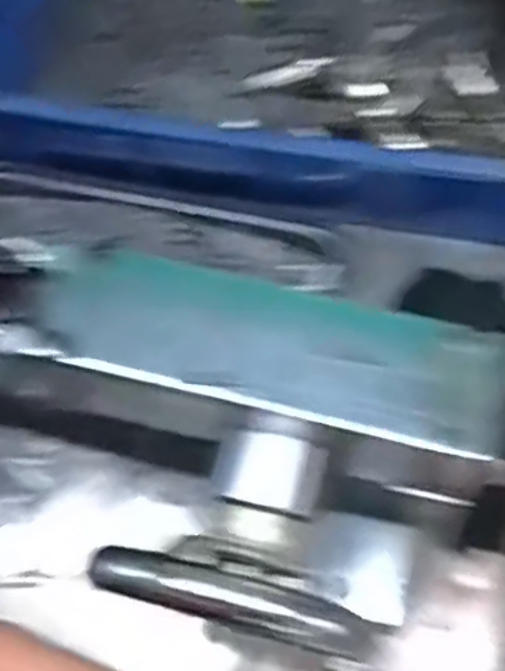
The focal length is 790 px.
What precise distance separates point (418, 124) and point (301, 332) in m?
0.21

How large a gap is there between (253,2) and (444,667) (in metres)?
0.40

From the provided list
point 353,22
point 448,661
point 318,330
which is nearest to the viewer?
point 318,330

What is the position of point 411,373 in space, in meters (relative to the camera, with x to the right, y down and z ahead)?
(0.052, 0.013, 0.257)

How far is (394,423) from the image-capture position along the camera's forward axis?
0.25 meters

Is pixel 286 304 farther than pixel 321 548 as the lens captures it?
No

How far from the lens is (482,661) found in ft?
1.24

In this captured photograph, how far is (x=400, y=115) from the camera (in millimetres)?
421

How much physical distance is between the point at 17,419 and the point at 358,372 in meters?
0.24

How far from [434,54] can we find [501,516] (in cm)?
27.3

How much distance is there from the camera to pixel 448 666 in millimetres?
381

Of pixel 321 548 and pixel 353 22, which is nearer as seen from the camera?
pixel 321 548

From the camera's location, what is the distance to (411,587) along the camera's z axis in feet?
1.30

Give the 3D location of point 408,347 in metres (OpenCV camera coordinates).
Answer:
(0.052, 0.004, 0.260)

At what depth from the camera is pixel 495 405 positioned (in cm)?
24.8

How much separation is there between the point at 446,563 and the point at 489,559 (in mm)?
22

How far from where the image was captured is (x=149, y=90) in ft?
1.60

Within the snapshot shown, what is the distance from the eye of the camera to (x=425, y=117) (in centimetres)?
43.0

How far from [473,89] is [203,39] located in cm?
16.7

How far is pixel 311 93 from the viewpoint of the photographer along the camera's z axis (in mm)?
456

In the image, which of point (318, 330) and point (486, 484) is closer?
point (318, 330)

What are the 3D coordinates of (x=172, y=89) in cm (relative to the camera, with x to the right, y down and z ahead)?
(-4.6, -14.7, 48.4)

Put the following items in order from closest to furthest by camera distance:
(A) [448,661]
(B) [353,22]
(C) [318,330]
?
(C) [318,330] → (A) [448,661] → (B) [353,22]
